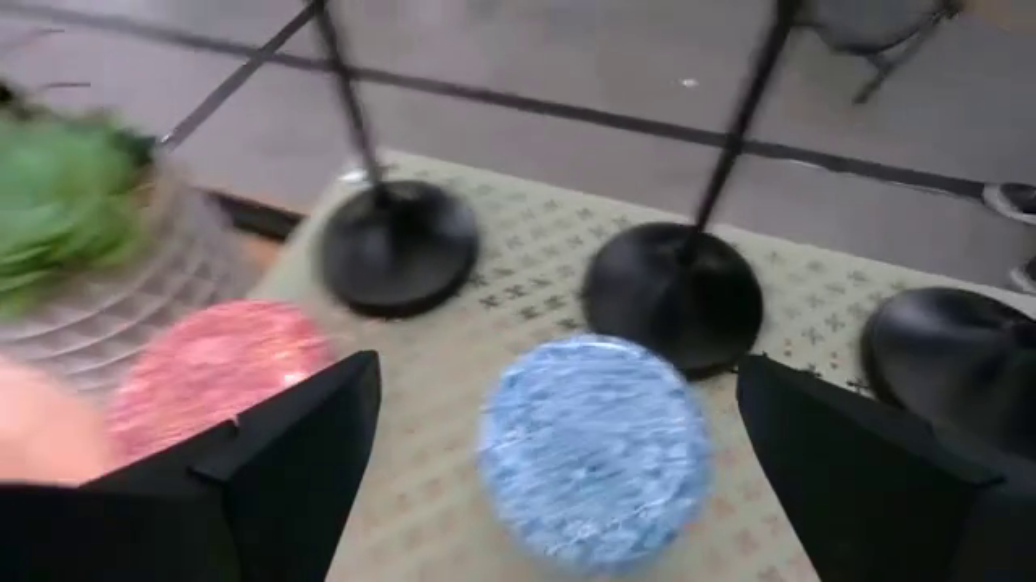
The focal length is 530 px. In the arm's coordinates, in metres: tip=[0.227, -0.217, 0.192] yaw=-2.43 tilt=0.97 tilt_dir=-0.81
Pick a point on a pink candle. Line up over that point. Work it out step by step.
Pink candle: at (211, 380)
Spot straight below the gripper: (563, 438)
Gap right in the image ≈ -0.101 m
Gap up in the image ≈ 0.016 m
Image right, in the arm's axes = (cos(yaw), sin(yaw)) = (cos(-2.43), sin(-2.43)) = (-0.757, -0.653)
Image up, in the arm's axes = (-sin(yaw), cos(yaw)) = (0.653, -0.757)
Move = gap right × image right + gap up × image up = -0.101 × (-0.757, -0.653) + 0.016 × (0.653, -0.757) = (0.087, 0.054) m
New position = tip + move = (0.227, -0.217) + (0.087, 0.054) = (0.314, -0.163) m
Length of the move = √(0.087² + 0.054²) = 0.102 m
Lined up before moving (within 0.02 m)? 0.102 ≥ 0.02, so no
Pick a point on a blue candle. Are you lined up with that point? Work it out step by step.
Blue candle: at (598, 445)
Spot straight below the gripper: (563, 438)
Gap right in the image ≈ 0.009 m
Gap up in the image ≈ -0.002 m
Image right, in the arm's axes = (cos(yaw), sin(yaw)) = (cos(-2.43), sin(-2.43)) = (-0.757, -0.653)
Image up, in the arm's axes = (-sin(yaw), cos(yaw)) = (0.653, -0.757)
Move = gap right × image right + gap up × image up = 0.009 × (-0.757, -0.653) + (-0.002) × (0.653, -0.757) = (-0.008, -0.004) m
New position = tip + move = (0.227, -0.217) + (-0.008, -0.004) = (0.219, -0.221) m
Length of the move = √((-0.008)² + (-0.004)²) = 0.009 m
Lined up (within 0.02 m)? 0.009 < 0.02, so yes
